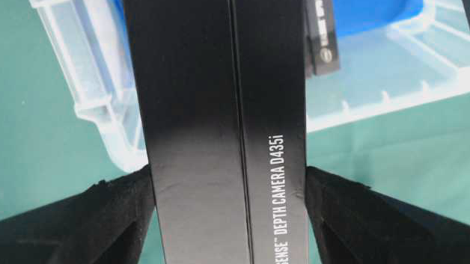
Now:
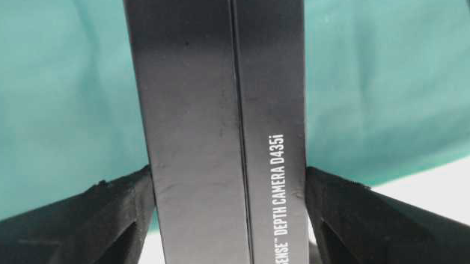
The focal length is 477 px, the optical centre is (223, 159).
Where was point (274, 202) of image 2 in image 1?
moved
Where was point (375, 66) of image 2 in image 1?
hidden
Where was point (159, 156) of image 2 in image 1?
moved
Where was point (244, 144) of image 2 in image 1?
moved
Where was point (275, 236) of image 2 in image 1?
moved
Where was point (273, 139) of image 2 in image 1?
moved
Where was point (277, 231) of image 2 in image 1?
moved
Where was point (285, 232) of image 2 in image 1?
moved
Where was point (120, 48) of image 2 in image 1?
hidden
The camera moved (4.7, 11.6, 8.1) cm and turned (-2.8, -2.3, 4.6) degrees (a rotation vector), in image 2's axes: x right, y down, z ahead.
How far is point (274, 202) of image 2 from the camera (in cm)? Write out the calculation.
Same point in image 1: it moved, so can't triangulate
Depth by eye ≈ 16.1 cm
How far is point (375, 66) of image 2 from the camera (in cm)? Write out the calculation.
Same point in image 1: hidden, so can't triangulate
Depth by eye ≈ 50.4 cm
